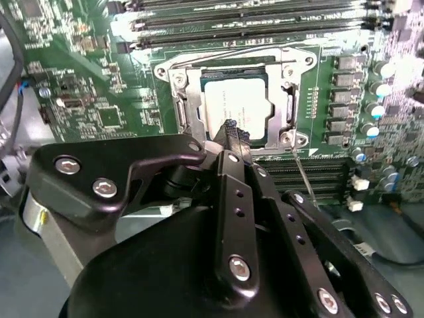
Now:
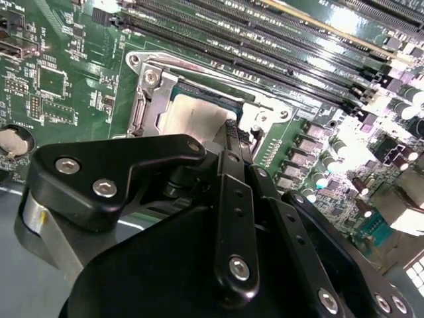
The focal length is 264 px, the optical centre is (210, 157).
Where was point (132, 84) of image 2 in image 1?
[168, 92]
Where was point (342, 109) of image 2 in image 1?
[367, 29]
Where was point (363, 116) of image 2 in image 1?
[389, 24]
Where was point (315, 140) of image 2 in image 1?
[352, 71]
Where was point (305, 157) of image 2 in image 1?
[348, 92]
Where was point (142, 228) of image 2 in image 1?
hidden
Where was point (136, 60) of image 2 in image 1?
[163, 71]
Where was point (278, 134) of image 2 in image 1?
[312, 82]
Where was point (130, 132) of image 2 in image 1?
[180, 132]
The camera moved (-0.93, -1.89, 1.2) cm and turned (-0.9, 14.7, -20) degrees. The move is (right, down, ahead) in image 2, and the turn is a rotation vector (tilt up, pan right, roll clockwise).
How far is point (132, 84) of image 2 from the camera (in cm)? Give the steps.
Same point in image 1: (168, 92)
Lens distortion: small
Corrected for the turn = (168, 92) rotated by (0.9, -14.7, 20) degrees = (123, 60)
Disparity in y = 60 - 84 = -24 px
Pixels from centre = 60 - 157 = -97 px
Depth = (focal length * move down - pixels from centre * move ahead) / disparity = (264 * (-1.89) - (-97) * 1.2) / (-24) = (-498.96 - (-116.4)) / (-24) = -382.56 / (-24) = 15.9 cm
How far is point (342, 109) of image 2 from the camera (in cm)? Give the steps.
Same point in image 1: (367, 29)
Lens distortion: small
Corrected for the turn = (367, 29) rotated by (0.9, -14.7, 20) degrees = (317, 83)
Disparity in y = 83 - 109 = -26 px
Pixels from centre = 83 - 157 = -74 px
Depth = (focal length * move down - pixels from centre * move ahead) / disparity = (264 * (-1.89) - (-74) * 1.2) / (-26) = (-498.96 - (-88.8)) / (-26) = -410.16 / (-26) = 15.8 cm
